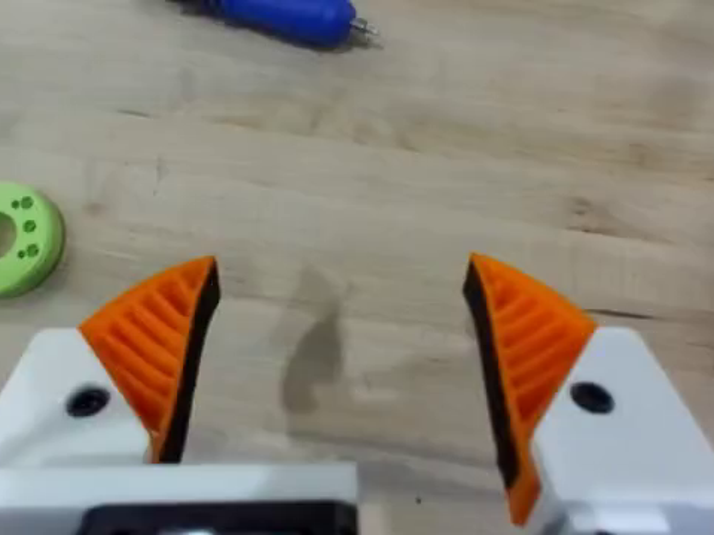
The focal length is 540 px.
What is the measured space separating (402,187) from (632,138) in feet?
0.51

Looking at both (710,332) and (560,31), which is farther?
(560,31)

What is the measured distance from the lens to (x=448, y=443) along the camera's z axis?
317 millimetres

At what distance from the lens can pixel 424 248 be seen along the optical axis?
1.120ft

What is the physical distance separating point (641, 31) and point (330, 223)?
25.8 centimetres

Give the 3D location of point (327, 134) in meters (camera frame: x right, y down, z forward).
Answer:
(-0.019, -0.088, 0.356)

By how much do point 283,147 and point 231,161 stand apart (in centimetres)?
3.5

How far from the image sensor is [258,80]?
0.36 m

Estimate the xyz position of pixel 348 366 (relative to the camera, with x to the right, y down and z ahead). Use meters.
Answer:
(-0.005, 0.059, 0.324)

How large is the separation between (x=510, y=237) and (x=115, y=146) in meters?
0.26

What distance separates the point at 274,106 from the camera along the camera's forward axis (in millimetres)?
359

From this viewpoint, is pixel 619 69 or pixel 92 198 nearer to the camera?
pixel 92 198

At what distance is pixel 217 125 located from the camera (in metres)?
0.35

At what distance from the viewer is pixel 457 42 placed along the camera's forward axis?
1.238ft

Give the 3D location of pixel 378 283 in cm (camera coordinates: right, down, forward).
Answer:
(1.3, 0.9, 33.5)

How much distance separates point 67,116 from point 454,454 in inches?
12.76

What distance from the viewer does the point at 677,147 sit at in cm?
36.7

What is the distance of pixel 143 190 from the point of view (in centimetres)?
34.0

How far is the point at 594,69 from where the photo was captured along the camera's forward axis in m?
0.38

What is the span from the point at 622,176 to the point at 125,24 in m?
0.35

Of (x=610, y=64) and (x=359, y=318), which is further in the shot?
(x=610, y=64)
